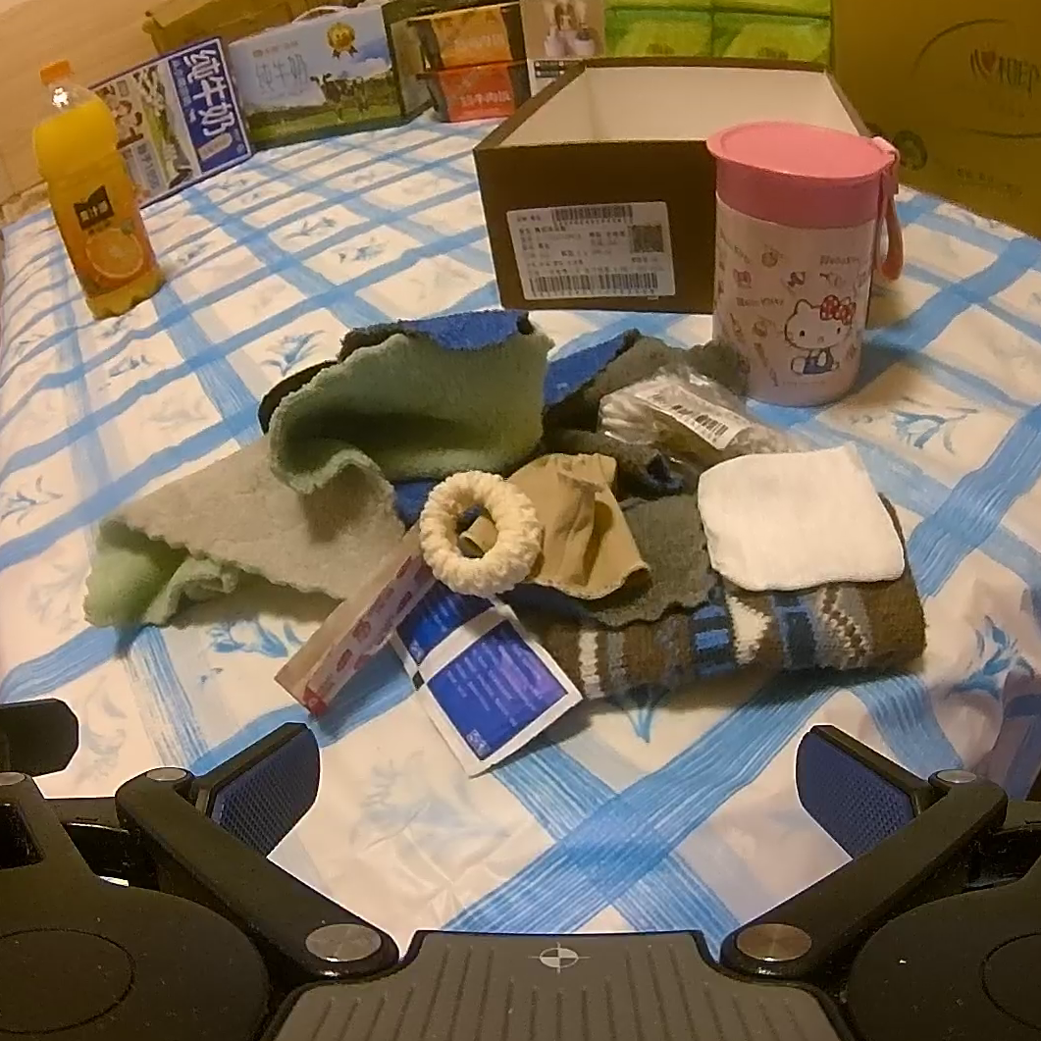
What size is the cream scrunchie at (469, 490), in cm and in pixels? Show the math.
Real size ≈ 4.5 cm
Edges: (451, 589), (505, 481)
Apparent size = √((505 - 451)² + (589 - 481)²) = 121 px
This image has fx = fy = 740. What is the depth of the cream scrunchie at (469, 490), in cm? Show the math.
Distance = focal length × real size / apparent size = 740 × 4.5 / 121 = 27.5 cm
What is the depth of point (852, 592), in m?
0.25
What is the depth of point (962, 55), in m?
0.46
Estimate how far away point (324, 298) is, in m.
0.54
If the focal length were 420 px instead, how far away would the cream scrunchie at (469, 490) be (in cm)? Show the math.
Distance = focal length × real size / apparent size = 420 × 4.5 / 121 = 15.6 cm
